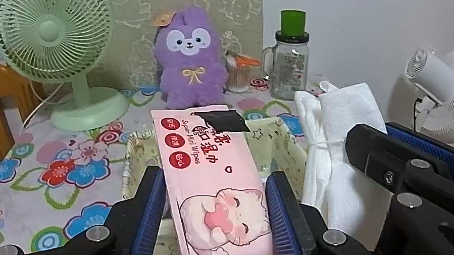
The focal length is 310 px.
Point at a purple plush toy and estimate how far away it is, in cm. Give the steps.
Pixel: (189, 45)
Edge pixels: (160, 64), (219, 52)
Size in the image = sqrt((219 - 160)^2 + (64 - 52)^2) = 60 px
Actual size ≈ 12.4 cm
Distance from the camera = focal length * actual size / size in the image = 310 * 12.4 / 60 = 64.1 cm
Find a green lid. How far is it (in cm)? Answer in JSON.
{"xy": [292, 19], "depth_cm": 59.3}
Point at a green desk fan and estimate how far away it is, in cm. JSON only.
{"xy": [54, 19], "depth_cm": 43.0}
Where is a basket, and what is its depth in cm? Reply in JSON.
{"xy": [275, 149], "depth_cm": 39.3}
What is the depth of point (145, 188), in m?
0.101
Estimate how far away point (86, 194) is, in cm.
40.6
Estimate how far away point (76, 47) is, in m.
0.468
